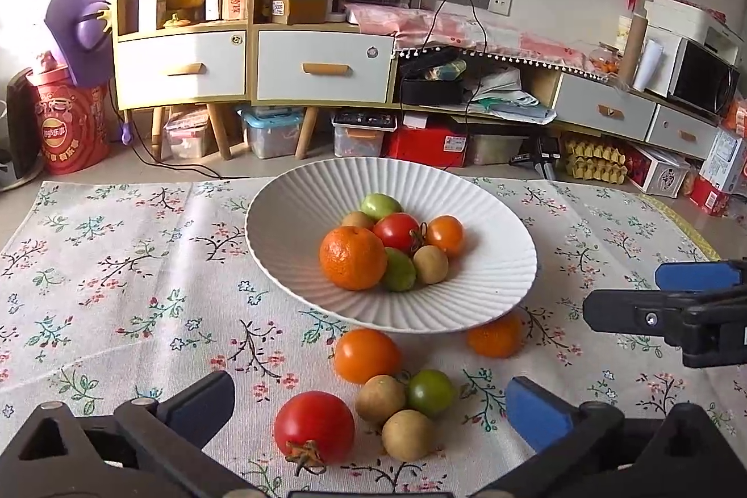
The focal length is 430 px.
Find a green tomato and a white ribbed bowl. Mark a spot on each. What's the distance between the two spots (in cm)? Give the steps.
Green tomato: pixel (430, 392), depth ≈ 21.8 cm
White ribbed bowl: pixel (292, 209), depth ≈ 32.0 cm
Offset across the image ≈ 14.6 cm
Depth offset = 32.0 - 21.8 = 10.2 cm
Total distance = √(offset across the image² + depth offset²) = √(14.6² + 10.2²) = 17.8 cm
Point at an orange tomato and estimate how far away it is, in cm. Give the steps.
Position in the image: (366, 355)
Edges: (334, 356), (401, 356)
Apparent span = 401 - 334 = 67 px
Actual span ≈ 3.8 cm
Depth = focal length × actual span / apparent span = 430 × 3.8 / 67 = 24.4 cm
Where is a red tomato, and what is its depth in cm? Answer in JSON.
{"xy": [396, 231], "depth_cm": 30.2}
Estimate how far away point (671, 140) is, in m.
1.300
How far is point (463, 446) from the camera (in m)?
0.214
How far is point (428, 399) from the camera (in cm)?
21.7
